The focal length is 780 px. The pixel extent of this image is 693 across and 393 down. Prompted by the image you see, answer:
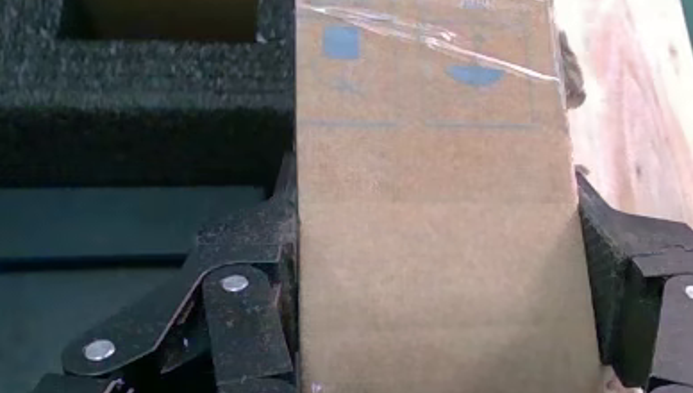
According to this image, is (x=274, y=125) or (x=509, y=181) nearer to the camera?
(x=509, y=181)

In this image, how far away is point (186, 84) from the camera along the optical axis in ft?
1.30

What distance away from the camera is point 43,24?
1.341 ft

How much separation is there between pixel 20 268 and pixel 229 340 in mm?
387

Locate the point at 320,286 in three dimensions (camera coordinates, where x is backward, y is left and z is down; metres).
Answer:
(-0.136, 0.004, 0.016)

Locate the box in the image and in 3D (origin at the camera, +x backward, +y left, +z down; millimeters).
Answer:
(433, 218), at (-141, -16, 4)

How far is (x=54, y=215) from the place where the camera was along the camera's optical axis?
45.0cm

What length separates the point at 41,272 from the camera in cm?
45.6

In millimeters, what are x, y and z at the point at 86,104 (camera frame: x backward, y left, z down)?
(-388, 127, -45)

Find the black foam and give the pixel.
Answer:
(56,86)

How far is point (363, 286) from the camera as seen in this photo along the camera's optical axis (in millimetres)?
137

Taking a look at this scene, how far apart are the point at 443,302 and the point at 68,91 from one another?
0.30m

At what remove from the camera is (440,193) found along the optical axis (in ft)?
0.47

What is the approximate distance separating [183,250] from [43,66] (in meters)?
0.13

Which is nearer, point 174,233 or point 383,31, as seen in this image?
point 383,31

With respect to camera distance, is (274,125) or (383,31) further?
(274,125)

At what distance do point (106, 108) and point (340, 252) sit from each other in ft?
0.93

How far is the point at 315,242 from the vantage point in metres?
0.14

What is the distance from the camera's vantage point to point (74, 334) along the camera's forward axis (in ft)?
1.46
